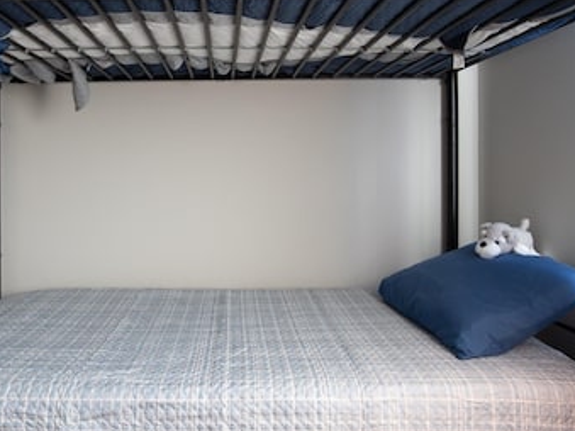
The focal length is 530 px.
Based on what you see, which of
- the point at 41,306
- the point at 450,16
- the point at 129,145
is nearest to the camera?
the point at 450,16

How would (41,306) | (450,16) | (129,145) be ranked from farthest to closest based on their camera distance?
(129,145) > (41,306) > (450,16)

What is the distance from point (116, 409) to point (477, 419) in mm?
934

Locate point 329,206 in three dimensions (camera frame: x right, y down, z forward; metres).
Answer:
(0.20, -0.05, 2.69)

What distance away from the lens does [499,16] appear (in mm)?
1691

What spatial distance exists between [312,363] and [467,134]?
5.53 ft

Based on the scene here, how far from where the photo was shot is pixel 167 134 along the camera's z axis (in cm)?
258

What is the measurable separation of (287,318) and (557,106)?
4.41 ft

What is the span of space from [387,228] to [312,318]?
83 cm

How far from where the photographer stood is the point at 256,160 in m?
2.63

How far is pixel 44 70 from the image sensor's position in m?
2.12

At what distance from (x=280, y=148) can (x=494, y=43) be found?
105 cm

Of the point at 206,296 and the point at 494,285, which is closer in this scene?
the point at 494,285

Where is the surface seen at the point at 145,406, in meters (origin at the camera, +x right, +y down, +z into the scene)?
(-0.37, 0.49, 1.39)

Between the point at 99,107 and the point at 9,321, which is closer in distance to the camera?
the point at 9,321

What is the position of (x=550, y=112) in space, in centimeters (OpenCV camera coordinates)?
(105, -42, 221)

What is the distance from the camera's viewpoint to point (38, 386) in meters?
1.40

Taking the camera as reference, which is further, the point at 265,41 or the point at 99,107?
the point at 99,107

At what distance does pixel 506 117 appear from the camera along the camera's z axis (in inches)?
100

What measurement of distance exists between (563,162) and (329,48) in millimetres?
1003

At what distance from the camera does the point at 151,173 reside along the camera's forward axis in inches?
102

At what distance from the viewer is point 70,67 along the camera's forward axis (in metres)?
2.06

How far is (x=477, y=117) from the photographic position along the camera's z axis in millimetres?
2786
